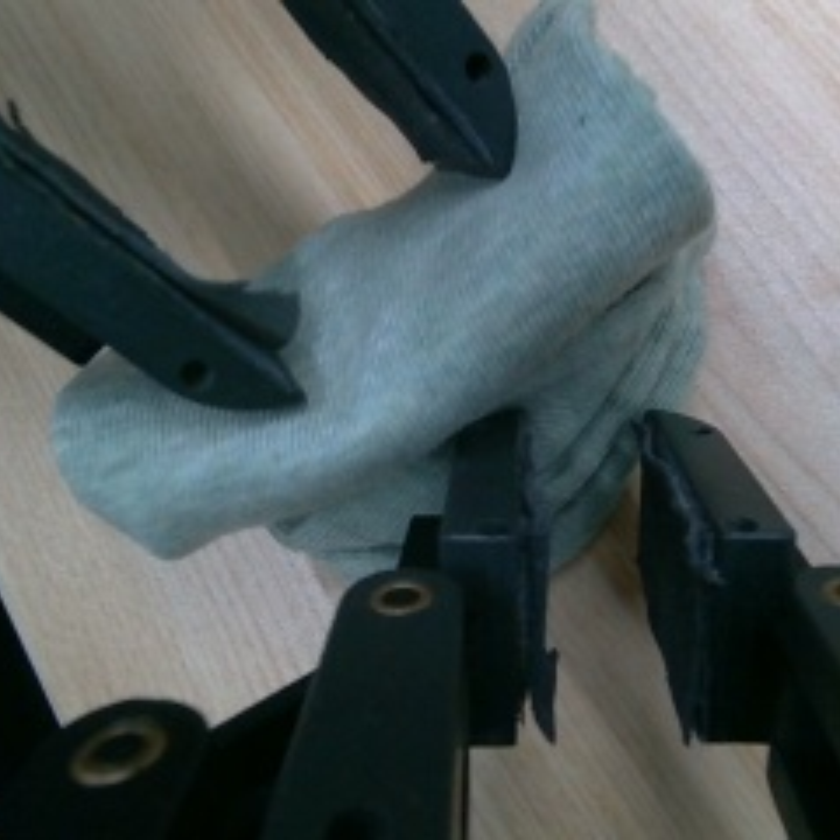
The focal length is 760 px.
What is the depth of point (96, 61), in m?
0.147
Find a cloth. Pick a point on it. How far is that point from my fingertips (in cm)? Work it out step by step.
Where the fingertips would meet: at (580, 464), depth ~ 11.2 cm
Cloth: at (502, 295), depth ~ 7.7 cm
Forward = object depth - fingertip depth = 7.7 - 11.2 = -3.5 cm
Right of the fingertips ~ -1.1 cm
Down from the fingertips ~ -1.9 cm
Straight-line distance = sqrt(forward**2 + right**2 + down**2) = sqrt((-3.5)**2 + (-1.1)**2 + (-1.9)**2) = 4.1 cm
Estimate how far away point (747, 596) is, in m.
0.063
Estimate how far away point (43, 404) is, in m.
0.131
